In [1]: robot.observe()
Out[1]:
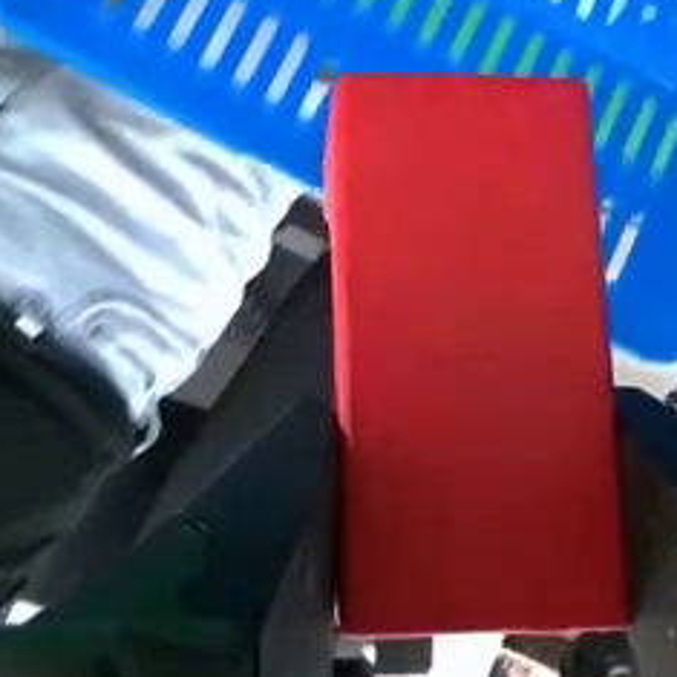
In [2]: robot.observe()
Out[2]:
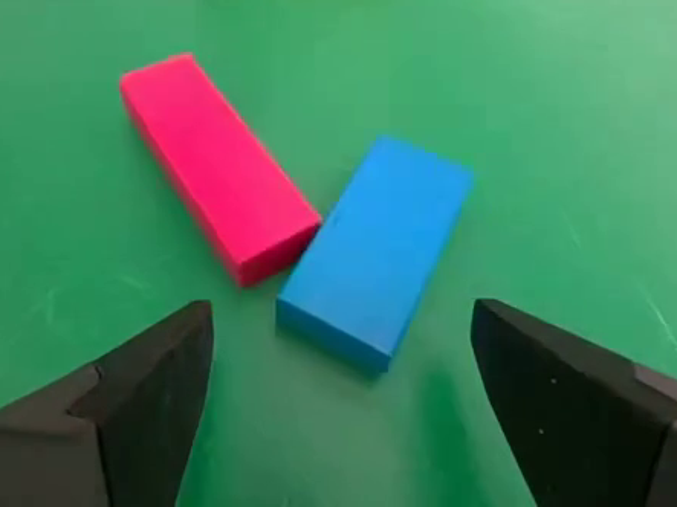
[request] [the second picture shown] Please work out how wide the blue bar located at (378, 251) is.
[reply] Maybe 2.9 centimetres.
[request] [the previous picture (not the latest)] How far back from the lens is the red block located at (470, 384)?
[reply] 9.4 centimetres or so.
